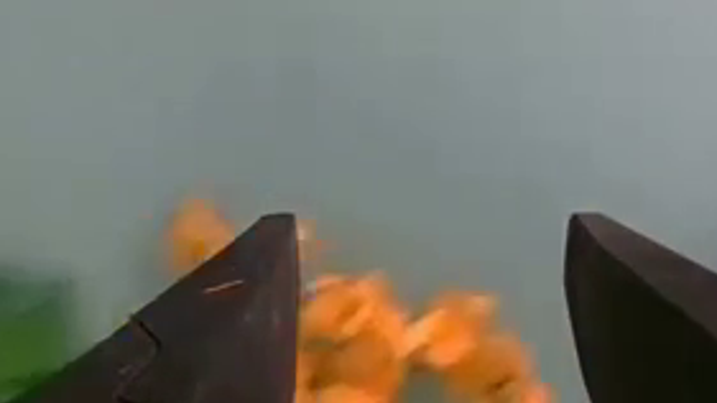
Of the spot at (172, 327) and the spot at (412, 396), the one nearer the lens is the spot at (172, 327).
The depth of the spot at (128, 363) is 67 mm.
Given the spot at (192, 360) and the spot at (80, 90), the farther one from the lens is the spot at (80, 90).
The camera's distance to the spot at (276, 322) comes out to 85 mm.
